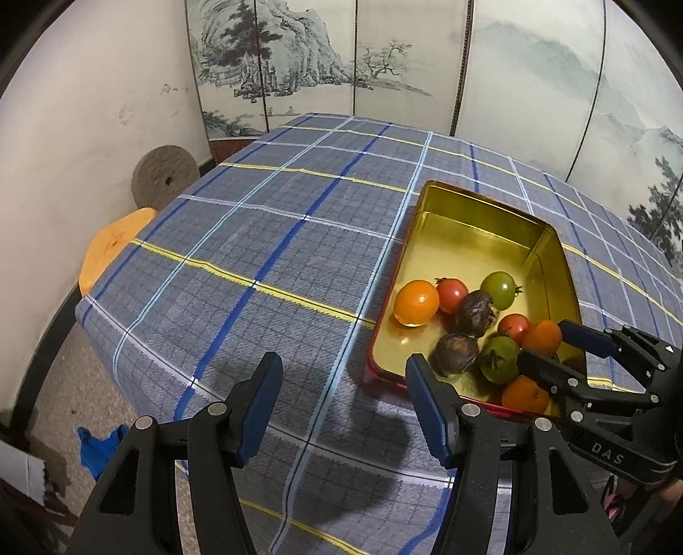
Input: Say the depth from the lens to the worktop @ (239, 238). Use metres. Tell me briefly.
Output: The worktop @ (239, 238) appears at a camera distance of 0.278 metres.
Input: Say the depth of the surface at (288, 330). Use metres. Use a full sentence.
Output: The surface at (288, 330) appears at a camera distance of 0.209 metres.
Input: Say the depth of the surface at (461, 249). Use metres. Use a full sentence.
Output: The surface at (461, 249) appears at a camera distance of 0.270 metres.
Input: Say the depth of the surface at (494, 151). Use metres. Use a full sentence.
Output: The surface at (494, 151) appears at a camera distance of 0.500 metres.
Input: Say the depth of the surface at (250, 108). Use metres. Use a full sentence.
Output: The surface at (250, 108) appears at a camera distance of 1.124 metres.
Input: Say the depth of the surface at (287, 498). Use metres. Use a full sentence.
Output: The surface at (287, 498) appears at a camera distance of 0.129 metres.
